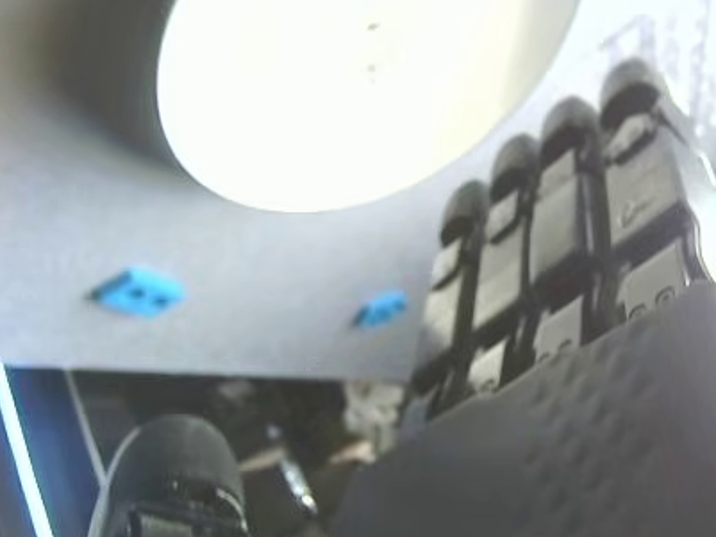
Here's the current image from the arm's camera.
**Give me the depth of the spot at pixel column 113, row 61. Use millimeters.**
235 mm

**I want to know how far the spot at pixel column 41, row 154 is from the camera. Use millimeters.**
258 mm

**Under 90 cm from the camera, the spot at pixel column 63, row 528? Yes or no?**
yes

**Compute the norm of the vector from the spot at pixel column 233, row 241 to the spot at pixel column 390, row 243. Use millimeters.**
133 mm

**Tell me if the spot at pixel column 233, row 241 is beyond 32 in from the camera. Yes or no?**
no

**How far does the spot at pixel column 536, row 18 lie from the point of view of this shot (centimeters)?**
29.5 cm

